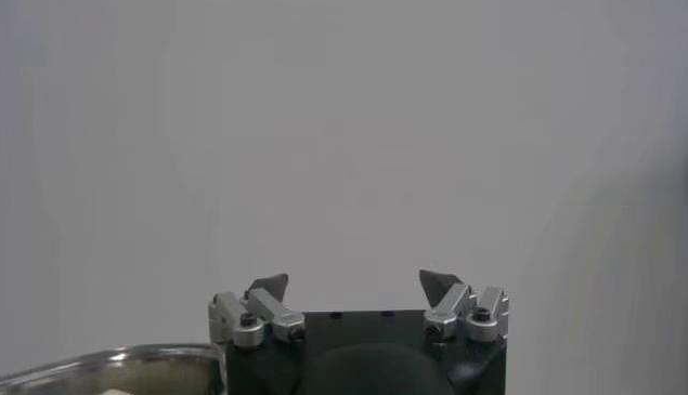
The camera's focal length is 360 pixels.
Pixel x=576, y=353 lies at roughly 51.3cm from the camera.
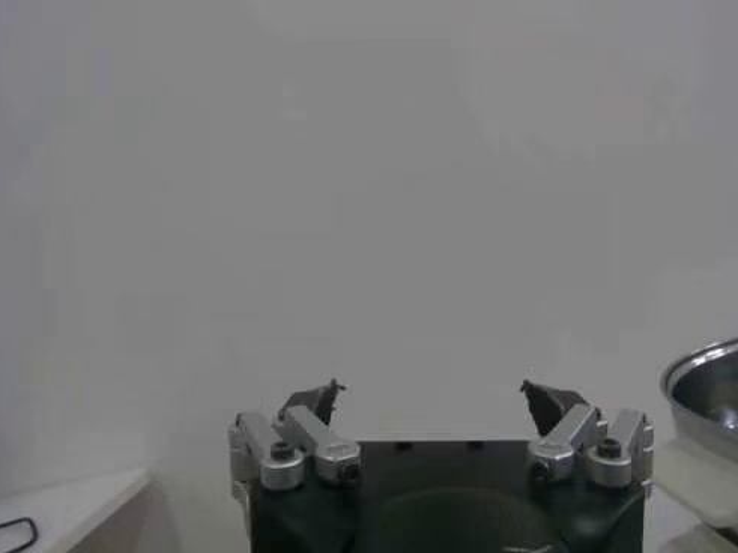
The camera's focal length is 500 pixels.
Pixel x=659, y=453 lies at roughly 30.9cm from the camera.
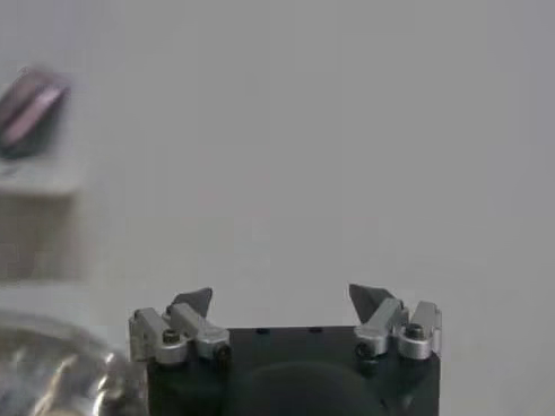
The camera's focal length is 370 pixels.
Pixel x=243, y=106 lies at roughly 57.5cm from the camera.
